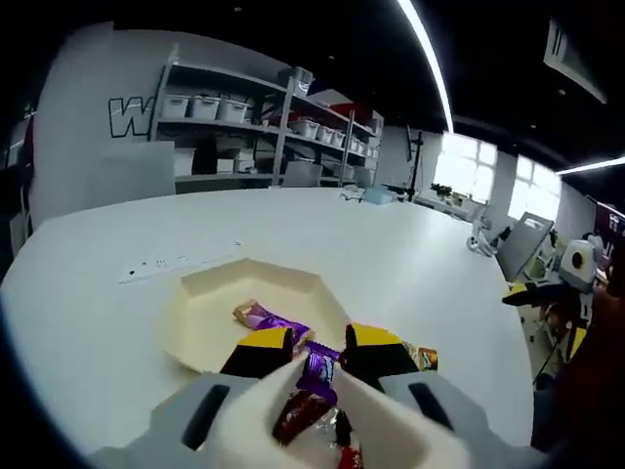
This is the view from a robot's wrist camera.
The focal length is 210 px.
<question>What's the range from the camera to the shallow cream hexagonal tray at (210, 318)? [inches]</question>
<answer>7.9</answer>
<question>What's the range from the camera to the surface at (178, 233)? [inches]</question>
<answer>15.8</answer>
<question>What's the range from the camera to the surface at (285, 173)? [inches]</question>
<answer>94.7</answer>
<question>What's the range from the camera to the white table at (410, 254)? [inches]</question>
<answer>19.6</answer>
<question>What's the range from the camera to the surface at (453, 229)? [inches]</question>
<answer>36.8</answer>
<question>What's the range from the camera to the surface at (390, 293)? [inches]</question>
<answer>12.6</answer>
